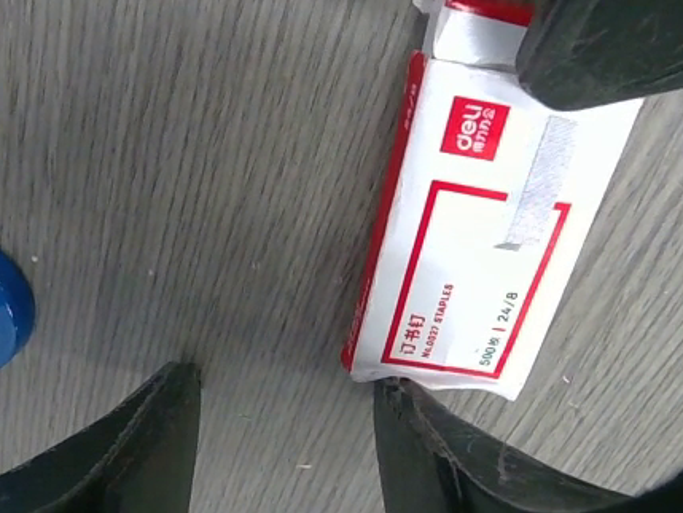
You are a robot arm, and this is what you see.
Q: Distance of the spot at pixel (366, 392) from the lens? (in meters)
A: Around 0.152 meters.
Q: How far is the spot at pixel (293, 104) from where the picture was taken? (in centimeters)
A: 12.2 centimeters from the camera.
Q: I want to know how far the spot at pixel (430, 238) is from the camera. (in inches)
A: 4.8 inches.
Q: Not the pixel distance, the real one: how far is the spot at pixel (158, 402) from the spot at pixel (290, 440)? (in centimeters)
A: It's about 5.5 centimeters.
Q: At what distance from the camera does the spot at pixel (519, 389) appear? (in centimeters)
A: 13.9 centimeters or so.
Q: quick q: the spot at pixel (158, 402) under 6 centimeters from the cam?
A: nope
